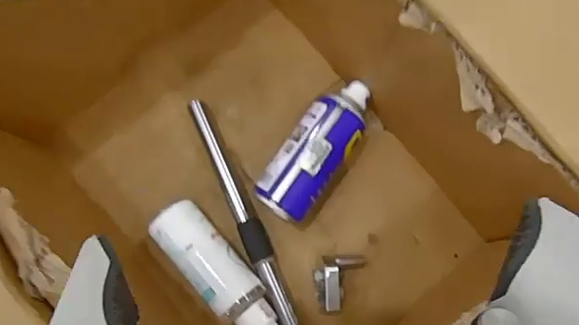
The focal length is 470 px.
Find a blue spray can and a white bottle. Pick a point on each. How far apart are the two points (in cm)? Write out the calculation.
Blue spray can: at (329, 129), depth ≈ 33.2 cm
White bottle: at (208, 262), depth ≈ 31.5 cm
Offset in the image plane ≈ 12.2 cm
Depth offset = 33.2 - 31.5 = 1.7 cm
Straight-line distance = sqrt(offset in the image plane^2 + depth offset^2) = sqrt(12.2^2 + 1.7^2) = 12.3 cm
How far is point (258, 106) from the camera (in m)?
0.370
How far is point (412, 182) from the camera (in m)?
0.370
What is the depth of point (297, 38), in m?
0.377
